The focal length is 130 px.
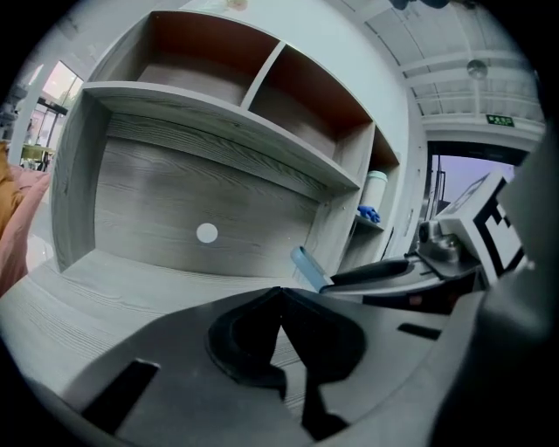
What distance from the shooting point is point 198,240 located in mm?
288

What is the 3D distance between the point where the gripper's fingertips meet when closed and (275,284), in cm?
29.8

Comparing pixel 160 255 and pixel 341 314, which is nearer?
pixel 341 314

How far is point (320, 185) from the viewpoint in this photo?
14.82 inches

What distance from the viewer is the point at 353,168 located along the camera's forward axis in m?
0.32

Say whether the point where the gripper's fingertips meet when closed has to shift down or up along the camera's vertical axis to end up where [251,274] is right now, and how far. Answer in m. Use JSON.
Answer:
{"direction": "down", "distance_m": 0.098}

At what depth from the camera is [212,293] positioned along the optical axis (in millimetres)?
252

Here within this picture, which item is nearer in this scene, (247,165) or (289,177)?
(247,165)

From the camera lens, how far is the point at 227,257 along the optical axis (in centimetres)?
32.9

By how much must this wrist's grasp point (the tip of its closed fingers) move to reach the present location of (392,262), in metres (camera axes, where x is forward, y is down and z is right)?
(0.010, -0.009, 0.124)

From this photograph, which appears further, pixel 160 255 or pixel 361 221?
pixel 361 221

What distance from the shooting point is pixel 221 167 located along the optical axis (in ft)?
0.88

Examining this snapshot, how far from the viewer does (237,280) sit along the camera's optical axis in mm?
335

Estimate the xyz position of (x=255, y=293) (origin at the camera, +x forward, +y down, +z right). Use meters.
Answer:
(0.090, 0.052, -0.016)

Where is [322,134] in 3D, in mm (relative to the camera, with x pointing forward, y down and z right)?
(357, -280, 142)

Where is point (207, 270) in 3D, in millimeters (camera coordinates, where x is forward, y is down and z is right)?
(312, 123, -185)

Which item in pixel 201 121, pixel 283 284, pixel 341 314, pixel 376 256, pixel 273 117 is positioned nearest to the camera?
pixel 341 314

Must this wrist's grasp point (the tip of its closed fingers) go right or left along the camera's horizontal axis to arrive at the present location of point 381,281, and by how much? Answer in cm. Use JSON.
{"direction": "right", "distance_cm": 7.4}

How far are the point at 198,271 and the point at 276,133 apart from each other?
358 mm

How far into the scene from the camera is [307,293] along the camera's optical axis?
0.09 meters

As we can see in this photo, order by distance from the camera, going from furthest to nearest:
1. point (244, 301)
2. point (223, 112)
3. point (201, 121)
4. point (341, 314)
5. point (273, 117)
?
point (273, 117) → point (201, 121) → point (223, 112) → point (244, 301) → point (341, 314)

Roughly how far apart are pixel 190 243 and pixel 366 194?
22.89 inches

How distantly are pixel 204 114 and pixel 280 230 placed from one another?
0.32m

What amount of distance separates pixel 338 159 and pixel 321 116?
146 mm

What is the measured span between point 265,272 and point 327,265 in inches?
7.32

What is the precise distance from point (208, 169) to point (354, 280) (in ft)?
1.08

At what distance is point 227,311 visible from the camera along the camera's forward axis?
61 mm
